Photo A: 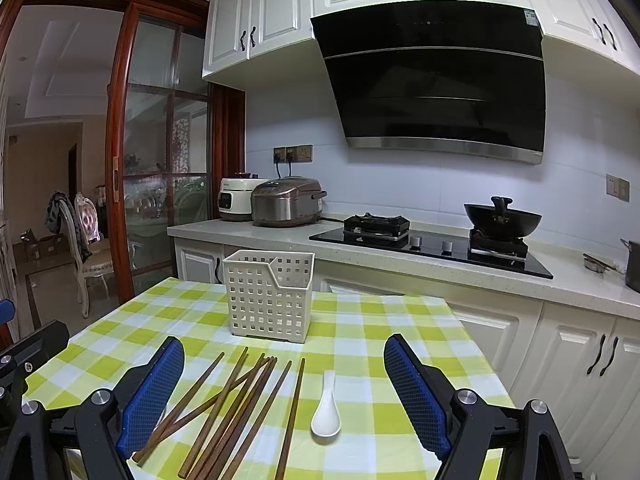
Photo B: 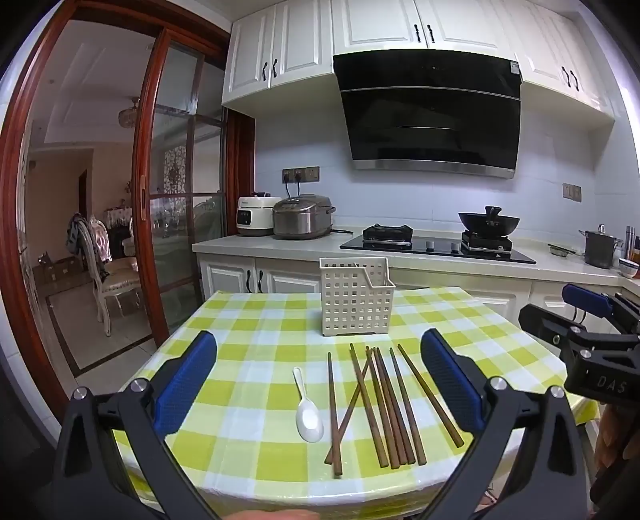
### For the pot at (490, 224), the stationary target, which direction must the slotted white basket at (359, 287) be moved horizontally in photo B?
right

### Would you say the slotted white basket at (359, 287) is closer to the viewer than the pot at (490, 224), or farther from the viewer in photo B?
closer

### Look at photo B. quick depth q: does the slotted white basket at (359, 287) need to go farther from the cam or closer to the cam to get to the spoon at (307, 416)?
closer

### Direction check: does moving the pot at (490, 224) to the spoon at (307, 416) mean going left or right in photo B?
left

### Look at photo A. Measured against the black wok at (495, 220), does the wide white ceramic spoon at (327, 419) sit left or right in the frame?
left

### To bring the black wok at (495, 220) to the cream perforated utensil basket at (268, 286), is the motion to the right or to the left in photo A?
left

